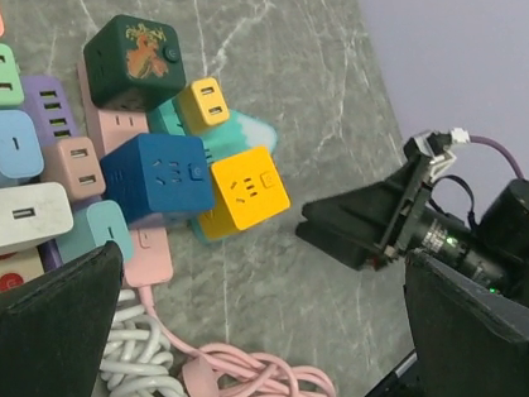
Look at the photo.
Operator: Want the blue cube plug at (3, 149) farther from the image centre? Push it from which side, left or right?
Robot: right
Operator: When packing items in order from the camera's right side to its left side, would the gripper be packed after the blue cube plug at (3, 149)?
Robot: no
